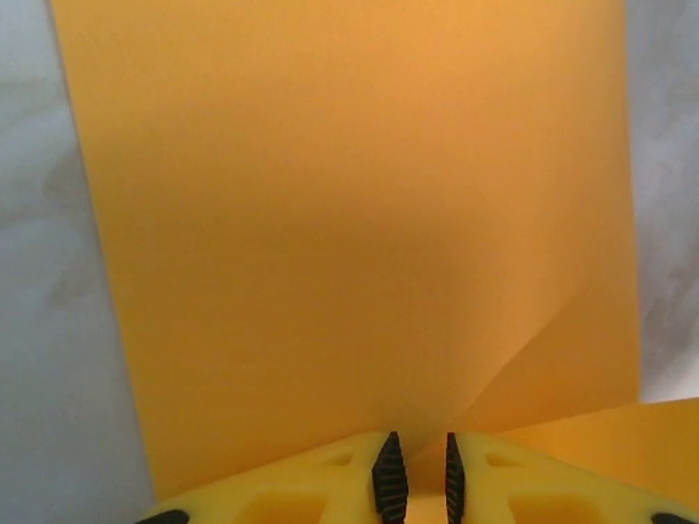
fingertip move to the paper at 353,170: Left by 10 mm, then up by 47 mm, then forward by 11 mm
